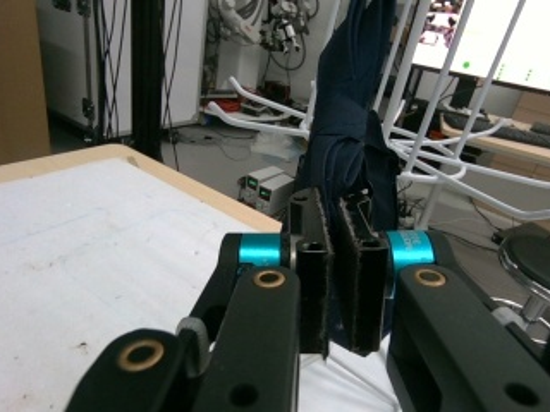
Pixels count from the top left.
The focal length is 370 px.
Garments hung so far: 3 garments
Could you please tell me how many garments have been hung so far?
3 garments so far.
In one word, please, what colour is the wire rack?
White
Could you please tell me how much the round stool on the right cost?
Sorry, the photo can't show its price.
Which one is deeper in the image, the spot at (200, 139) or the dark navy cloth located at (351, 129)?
spot at (200, 139)
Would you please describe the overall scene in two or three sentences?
A black gripper with teal bands reaches towards dark fabric hanging by a white wire rack, beside a table with a pale, slightly marked top. Behind it is a cluttered indoor workspace with cables on a grey floor and some machinery. A desk with a lit screen is at the upper right.
